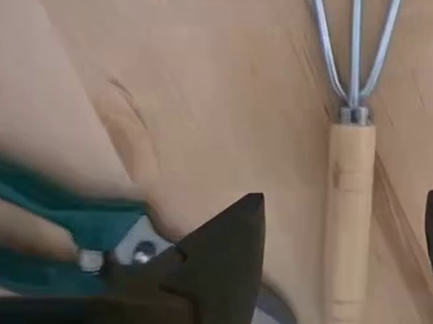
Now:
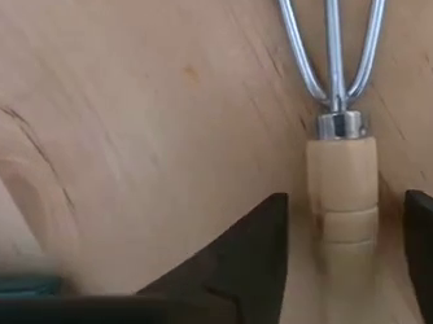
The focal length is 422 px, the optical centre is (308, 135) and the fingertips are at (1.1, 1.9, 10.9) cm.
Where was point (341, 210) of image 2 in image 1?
[352, 172]
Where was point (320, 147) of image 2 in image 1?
[340, 128]
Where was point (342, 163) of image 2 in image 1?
[354, 141]
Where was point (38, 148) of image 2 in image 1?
[135, 110]
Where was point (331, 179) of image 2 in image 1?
[346, 151]
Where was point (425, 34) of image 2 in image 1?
[414, 58]
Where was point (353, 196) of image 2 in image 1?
[359, 163]
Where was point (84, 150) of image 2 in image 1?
[169, 115]
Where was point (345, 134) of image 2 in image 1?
[357, 122]
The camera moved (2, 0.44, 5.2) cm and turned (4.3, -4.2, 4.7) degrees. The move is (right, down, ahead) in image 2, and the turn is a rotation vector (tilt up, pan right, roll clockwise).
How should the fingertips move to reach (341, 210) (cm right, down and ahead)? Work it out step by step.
In image 1: (352, 172)
Lens distortion: small
Without the rotation = (352, 172) rotated by (-4.3, 4.2, -4.7) degrees = (388, 200)
Shift in x = 388 - 341 = 47 px
Pixels from centre = 388 - 308 = 80 px
Depth = (focal length * move right - pixels from centre * move ahead) / shift = (422 * 2 - 80 * 5.2) / 47 = (844 - 416) / 47 = 428 / 47 = 9.1 cm
Right of the camera = (x - centre x) * depth / focal length = (341 - 308) * 9.1 / 422 = 0.7 cm
Down from the camera = (y - centre y) * depth / focal length = (210 - 135) * 9.1 / 422 = 1.6 cm
From the fingertips = (right, down, depth) - fingertips = (0.7, 1.6, 9.1) - (1.1, 1.9, 10.9) = (-0.4, -0.3, -1.8) cm
Would the fingertips close on that exact spot? yes
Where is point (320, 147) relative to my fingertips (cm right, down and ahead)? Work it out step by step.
In image 1: (340, 128)
Lens distortion: small
Without the rotation = (340, 128) rotated by (-4.3, 4.2, -4.7) degrees = (372, 156)
Shift in x = 372 - 320 = 52 px
Pixels from centre = 372 - 308 = 64 px
Depth = (focal length * move right - pixels from centre * move ahead) / shift = (422 * 2 - 64 * 5.2) / 52 = (844 - 332.8) / 52 = 511.2 / 52 = 9.8 cm
Right of the camera = (x - centre x) * depth / focal length = (320 - 308) * 9.8 / 422 = 0.3 cm
Down from the camera = (y - centre y) * depth / focal length = (147 - 135) * 9.8 / 422 = 0.3 cm
From the fingertips = (right, down, depth) - fingertips = (0.3, 0.3, 9.8) - (1.1, 1.9, 10.9) = (-0.8, -1.6, -1.1) cm
Would the fingertips close on that exact spot? no
